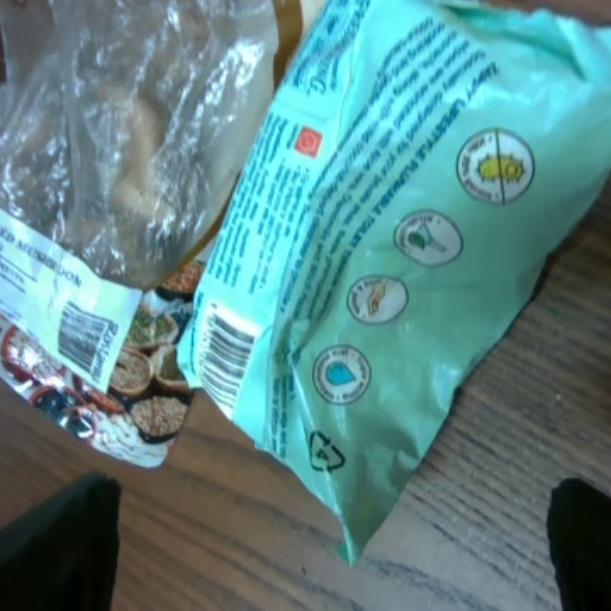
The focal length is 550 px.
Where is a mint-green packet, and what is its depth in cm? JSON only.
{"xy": [462, 112], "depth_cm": 9.1}
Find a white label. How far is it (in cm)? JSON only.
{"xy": [63, 304], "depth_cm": 14.6}
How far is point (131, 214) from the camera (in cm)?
14.0
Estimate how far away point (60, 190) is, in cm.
14.1
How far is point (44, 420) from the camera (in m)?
0.212
